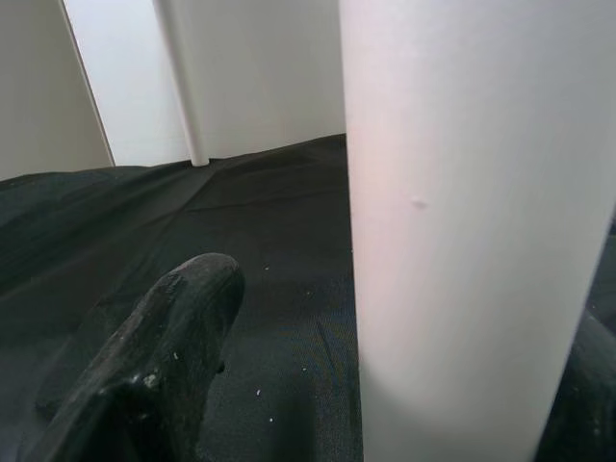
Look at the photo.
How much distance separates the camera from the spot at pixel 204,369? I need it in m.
0.075 meters
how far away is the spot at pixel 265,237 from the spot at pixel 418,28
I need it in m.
0.302 meters
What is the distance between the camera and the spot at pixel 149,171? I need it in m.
0.564 meters
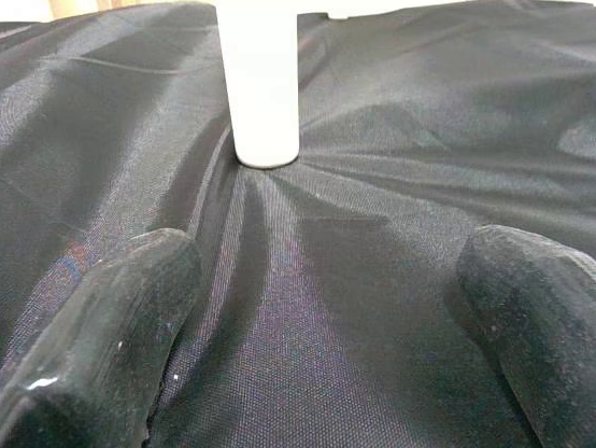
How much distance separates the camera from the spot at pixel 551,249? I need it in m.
0.077 meters
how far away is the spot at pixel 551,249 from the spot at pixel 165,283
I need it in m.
0.069 meters
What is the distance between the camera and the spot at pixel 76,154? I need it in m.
0.158 meters
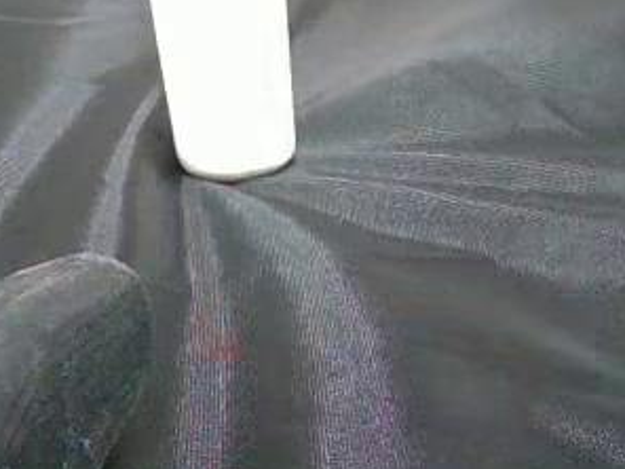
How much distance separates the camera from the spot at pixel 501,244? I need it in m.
0.149 meters
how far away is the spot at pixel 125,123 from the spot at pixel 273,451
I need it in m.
0.107 meters
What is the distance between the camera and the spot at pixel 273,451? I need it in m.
0.107 meters
